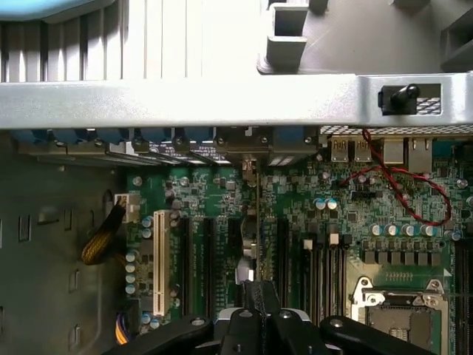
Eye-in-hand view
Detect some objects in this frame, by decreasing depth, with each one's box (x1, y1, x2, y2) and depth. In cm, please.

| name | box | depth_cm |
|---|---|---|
| gray plastic part | [256, 0, 472, 75] | 25.5 |
| black memory slot | [179, 217, 194, 316] | 24.4 |
| gray plastic part | [440, 9, 473, 72] | 24.3 |
| black memory slot | [203, 217, 216, 319] | 24.2 |
| black memory slot | [276, 218, 290, 308] | 24.1 |
| white expansion slot | [153, 210, 170, 316] | 24.0 |
| black memory slot | [336, 248, 347, 316] | 23.9 |
| black memory slot | [323, 248, 336, 318] | 23.9 |
| black memory slot | [310, 248, 324, 325] | 23.8 |
| green motherboard | [127, 142, 473, 355] | 23.6 |
| black memory slot | [299, 240, 310, 314] | 23.4 |
| black memory slot | [455, 240, 473, 354] | 23.3 |
| gray plastic part | [266, 3, 308, 70] | 22.5 |
| black yellow power cable | [81, 197, 126, 265] | 18.8 |

